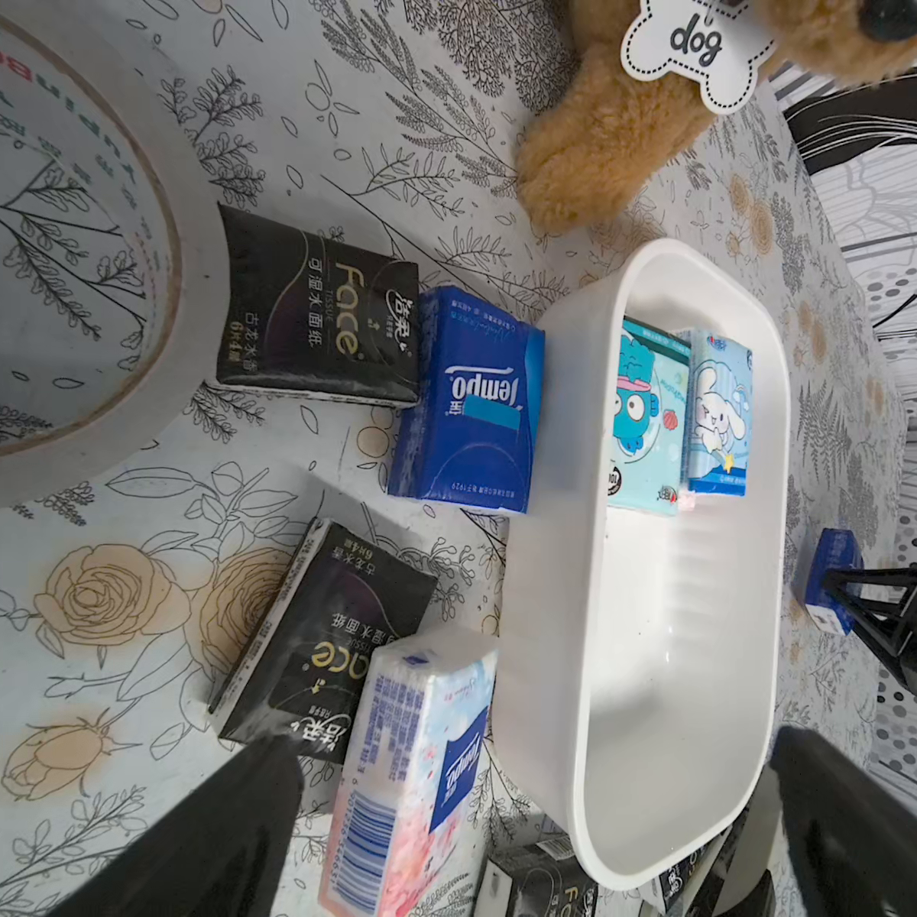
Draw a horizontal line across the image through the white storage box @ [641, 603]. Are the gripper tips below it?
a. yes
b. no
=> a
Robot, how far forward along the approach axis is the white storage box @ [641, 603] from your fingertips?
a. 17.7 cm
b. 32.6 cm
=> a
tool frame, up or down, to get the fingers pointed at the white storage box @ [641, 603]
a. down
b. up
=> a
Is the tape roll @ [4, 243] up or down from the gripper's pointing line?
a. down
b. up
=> b
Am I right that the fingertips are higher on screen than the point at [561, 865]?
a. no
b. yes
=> b
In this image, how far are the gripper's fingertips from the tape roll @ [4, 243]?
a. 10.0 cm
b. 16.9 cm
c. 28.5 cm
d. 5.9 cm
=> b
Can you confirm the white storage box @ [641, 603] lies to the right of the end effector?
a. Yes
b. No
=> a
